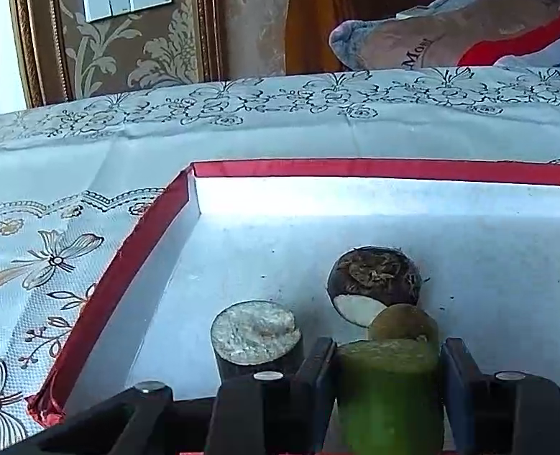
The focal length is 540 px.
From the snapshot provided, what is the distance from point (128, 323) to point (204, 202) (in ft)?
0.360

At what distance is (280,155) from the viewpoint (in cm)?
40.5

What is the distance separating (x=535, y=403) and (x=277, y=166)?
24.6 cm

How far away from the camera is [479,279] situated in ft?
0.846

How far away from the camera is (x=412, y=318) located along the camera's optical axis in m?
0.205

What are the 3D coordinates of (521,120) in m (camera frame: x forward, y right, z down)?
(0.446, 0.216, -0.098)

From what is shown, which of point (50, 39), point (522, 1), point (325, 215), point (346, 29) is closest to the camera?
point (325, 215)

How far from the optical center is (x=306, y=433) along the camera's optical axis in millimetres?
103

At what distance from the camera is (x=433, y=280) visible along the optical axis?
26.2cm

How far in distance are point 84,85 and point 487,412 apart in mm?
899

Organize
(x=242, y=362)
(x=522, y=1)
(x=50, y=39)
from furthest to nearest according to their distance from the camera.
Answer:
(x=522, y=1) → (x=50, y=39) → (x=242, y=362)

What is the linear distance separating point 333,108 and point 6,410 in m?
0.381

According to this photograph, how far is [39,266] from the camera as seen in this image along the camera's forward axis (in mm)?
302

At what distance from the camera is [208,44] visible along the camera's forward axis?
103.1 centimetres

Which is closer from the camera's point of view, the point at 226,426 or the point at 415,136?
the point at 226,426

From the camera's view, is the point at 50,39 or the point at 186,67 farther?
the point at 186,67

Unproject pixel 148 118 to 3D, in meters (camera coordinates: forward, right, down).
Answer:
(0.509, -0.131, -0.104)

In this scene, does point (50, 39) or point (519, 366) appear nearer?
point (519, 366)

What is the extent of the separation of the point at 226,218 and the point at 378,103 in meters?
0.235

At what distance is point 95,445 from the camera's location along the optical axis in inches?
3.46

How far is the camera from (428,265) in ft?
0.895

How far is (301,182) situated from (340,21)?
924mm

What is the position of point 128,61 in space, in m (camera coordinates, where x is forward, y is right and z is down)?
(0.913, -0.281, -0.292)
